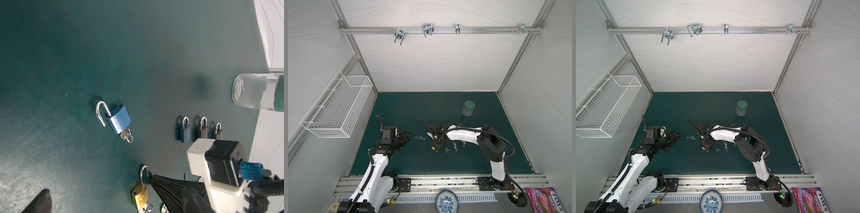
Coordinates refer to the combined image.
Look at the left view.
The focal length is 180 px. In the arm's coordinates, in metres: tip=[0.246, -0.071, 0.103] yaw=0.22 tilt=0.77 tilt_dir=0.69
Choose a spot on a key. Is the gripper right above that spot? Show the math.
Key: pixel (126, 135)
Going straight down, the gripper lands at: (43, 144)
Offset right in the picture ≈ 0.101 m
Offset up in the picture ≈ -0.013 m (measured in the arm's xy plane; from this camera angle, the point appears above the landing spot)
Picture right, in the arm's axes = (cos(yaw), sin(yaw)) = (cos(0.22), sin(0.22)) = (0.976, 0.218)
Picture up, in the arm's axes = (-sin(yaw), cos(yaw)) = (-0.218, 0.976)
Move = offset right × picture right + offset up × picture up = 0.101 × (0.976, 0.218) + (-0.013) × (-0.218, 0.976) = (0.101, 0.009) m
Goal = tip + move = (0.246, -0.071) + (0.101, 0.009) = (0.347, -0.062) m
Distance to move = √(0.101² + 0.009²) = 0.101 m
Lined up (within 0.02 m)? 0.101 ≥ 0.02, so no
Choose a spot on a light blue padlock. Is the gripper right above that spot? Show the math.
Light blue padlock: pixel (119, 120)
Going straight down, the gripper lands at: (43, 144)
Offset right in the picture ≈ 0.084 m
Offset up in the picture ≈ 0.009 m
Picture right, in the arm's axes = (cos(yaw), sin(yaw)) = (cos(0.22), sin(0.22)) = (0.976, 0.218)
Picture up, in the arm's axes = (-sin(yaw), cos(yaw)) = (-0.218, 0.976)
Move = offset right × picture right + offset up × picture up = 0.084 × (0.976, 0.218) + 0.009 × (-0.218, 0.976) = (0.080, 0.027) m
Goal = tip + move = (0.246, -0.071) + (0.080, 0.027) = (0.326, -0.044) m
Distance to move = √(0.080² + 0.027²) = 0.084 m
Lined up (within 0.02 m)? 0.084 ≥ 0.02, so no
